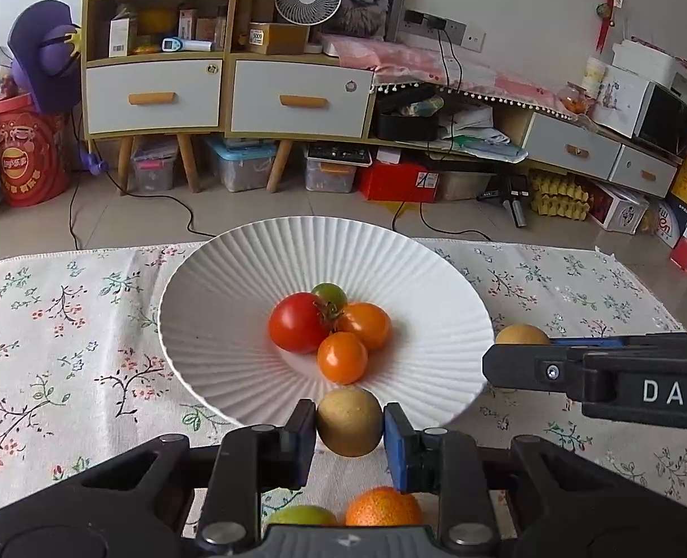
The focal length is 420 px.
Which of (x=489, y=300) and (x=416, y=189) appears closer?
(x=489, y=300)

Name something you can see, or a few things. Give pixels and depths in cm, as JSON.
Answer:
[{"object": "desk", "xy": [34, 357], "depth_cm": 22.6}, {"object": "white plate", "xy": [226, 289], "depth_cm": 27.4}, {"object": "orange", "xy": [383, 507], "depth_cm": 16.3}]

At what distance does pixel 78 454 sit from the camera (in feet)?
0.600

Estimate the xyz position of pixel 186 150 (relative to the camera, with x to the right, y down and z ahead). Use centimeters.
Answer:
(-41.9, -35.1, 103.3)

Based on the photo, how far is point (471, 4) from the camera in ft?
3.759

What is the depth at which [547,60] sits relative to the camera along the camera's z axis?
50.82 inches

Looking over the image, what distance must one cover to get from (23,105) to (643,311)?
1.368 metres

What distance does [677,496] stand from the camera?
0.202 metres

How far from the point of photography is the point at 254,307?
278 mm

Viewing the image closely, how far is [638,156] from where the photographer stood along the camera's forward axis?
1310 millimetres

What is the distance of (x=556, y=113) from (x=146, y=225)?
4.104 ft

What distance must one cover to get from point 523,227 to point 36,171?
1.501 metres

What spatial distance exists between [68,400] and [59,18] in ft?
3.763

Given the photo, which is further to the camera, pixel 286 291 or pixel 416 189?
pixel 416 189

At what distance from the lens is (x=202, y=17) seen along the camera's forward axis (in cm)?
93.9

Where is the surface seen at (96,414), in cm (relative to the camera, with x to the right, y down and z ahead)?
(-14.5, 7.7, 20.6)

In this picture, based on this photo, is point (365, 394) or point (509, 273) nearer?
point (365, 394)

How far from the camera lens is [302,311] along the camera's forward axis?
0.812 feet
